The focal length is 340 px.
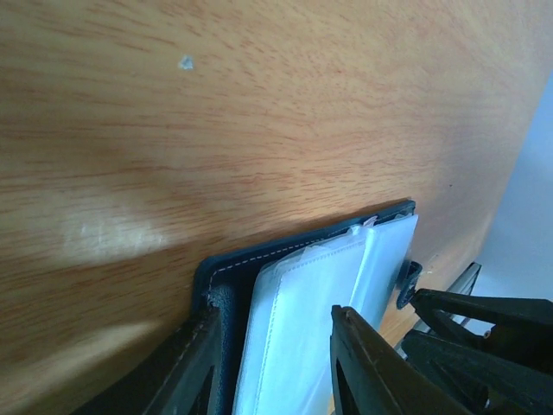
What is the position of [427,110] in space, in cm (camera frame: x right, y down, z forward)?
(8.2, -5.0, 17.9)

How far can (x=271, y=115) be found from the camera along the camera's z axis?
9.3cm

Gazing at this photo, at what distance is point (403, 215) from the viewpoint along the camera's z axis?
0.622 ft

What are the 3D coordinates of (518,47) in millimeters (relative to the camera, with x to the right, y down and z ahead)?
(215, -138, 294)

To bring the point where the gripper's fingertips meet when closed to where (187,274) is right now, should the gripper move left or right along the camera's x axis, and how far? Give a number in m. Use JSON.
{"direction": "left", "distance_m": 0.023}

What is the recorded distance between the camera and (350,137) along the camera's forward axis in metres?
0.129

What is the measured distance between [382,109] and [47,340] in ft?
0.441

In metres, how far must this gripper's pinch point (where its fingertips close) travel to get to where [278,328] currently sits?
0.018

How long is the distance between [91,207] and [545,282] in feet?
2.455

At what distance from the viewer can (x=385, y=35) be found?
0.124 meters

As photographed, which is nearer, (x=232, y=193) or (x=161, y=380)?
(x=161, y=380)

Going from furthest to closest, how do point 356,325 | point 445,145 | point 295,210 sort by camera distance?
point 445,145, point 295,210, point 356,325

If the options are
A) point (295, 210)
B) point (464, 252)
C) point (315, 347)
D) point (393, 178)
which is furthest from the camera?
point (464, 252)

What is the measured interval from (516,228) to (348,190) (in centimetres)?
61.2

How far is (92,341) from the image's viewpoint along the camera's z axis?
0.074 metres

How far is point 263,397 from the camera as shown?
121 millimetres

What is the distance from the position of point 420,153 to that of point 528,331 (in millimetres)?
123

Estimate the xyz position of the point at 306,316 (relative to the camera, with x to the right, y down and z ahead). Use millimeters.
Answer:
(12, 41, 125)

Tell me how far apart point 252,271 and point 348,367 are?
37 mm

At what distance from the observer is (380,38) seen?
4.80 inches

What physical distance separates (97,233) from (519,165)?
68.8 cm

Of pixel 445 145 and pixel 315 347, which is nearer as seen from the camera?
pixel 315 347

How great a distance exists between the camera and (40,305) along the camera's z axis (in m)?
0.063

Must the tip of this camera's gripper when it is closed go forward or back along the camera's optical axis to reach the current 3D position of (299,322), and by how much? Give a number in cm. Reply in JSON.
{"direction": "forward", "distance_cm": 2.7}

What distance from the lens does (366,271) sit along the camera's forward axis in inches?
6.31

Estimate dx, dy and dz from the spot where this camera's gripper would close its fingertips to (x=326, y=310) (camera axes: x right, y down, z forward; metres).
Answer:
(0.021, 0.010, 0.044)
